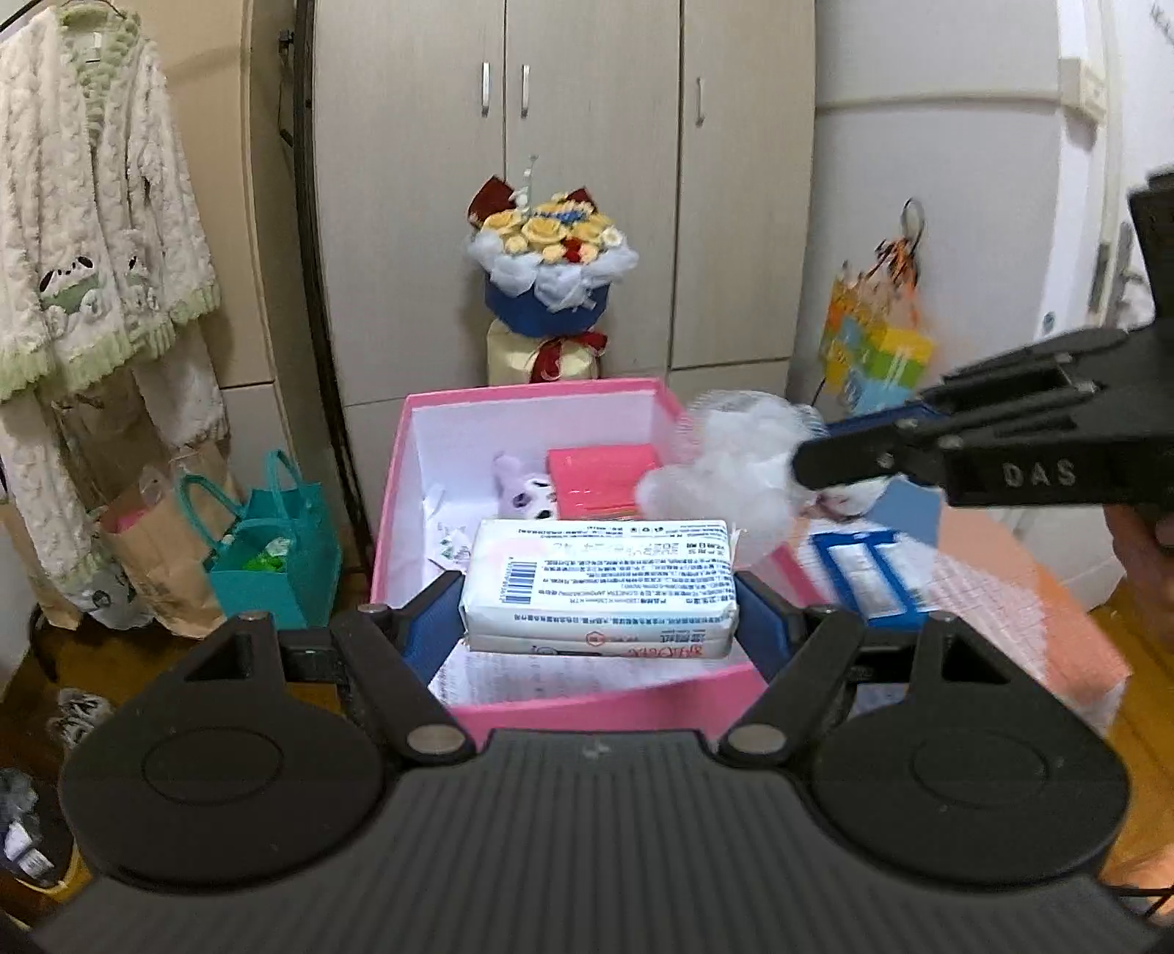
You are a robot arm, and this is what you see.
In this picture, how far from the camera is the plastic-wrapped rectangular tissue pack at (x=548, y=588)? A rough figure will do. 14cm
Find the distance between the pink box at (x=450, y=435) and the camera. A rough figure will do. 43cm
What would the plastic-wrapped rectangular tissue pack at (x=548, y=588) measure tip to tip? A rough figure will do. 7cm
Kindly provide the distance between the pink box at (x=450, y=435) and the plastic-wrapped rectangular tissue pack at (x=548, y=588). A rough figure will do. 32cm
